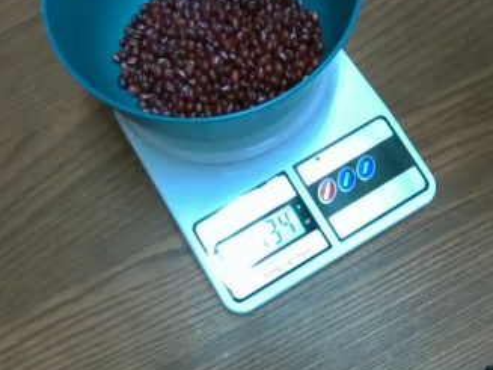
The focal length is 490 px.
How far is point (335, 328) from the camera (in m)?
0.304
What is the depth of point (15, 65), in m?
0.370
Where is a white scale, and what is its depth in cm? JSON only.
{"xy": [278, 203], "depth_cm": 30.6}
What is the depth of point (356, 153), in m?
0.310
